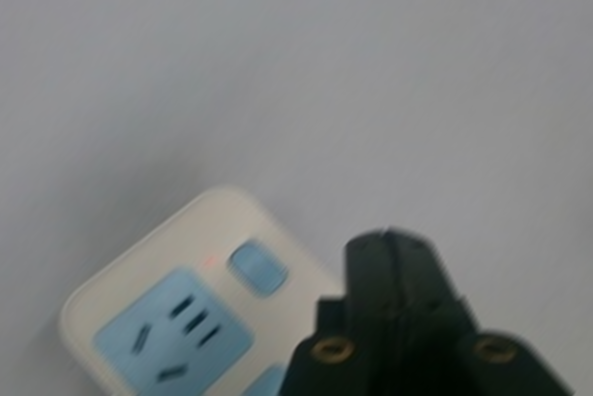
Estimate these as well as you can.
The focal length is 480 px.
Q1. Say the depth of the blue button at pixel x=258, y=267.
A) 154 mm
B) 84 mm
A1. A

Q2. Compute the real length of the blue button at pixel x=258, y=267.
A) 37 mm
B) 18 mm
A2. B

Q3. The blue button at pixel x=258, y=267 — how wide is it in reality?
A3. 11 mm.

